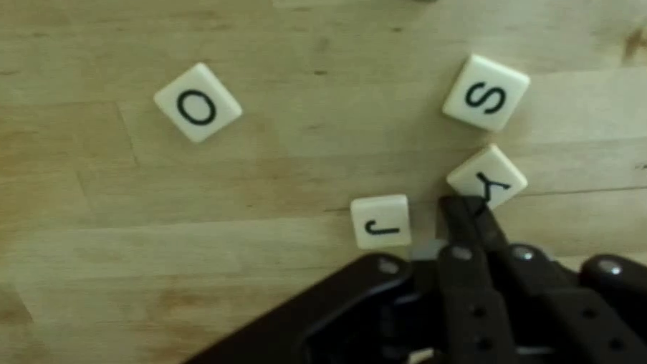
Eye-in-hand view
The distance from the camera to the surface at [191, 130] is 16.1 cm.
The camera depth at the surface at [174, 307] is 20.9 cm.
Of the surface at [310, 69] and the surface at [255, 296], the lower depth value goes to the surface at [310, 69].
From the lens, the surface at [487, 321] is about 9.3 cm away.
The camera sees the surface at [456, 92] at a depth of 14.7 cm.
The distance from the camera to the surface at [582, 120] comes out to 15.3 cm.
